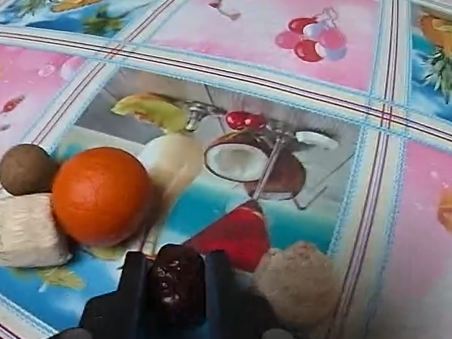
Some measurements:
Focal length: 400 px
What width must the gripper clear to close on the orange seen at x=99, y=189 (inches)?
approx. 1.3 inches
How much distance lies between the beige chunk seen at x=20, y=230 and the brown round fruit seen at x=28, y=168, point to point (inches)?
approx. 1.3 inches
Camera-wise, the brown round fruit seen at x=28, y=168 or the beige chunk seen at x=20, y=230, which is closer?
the beige chunk
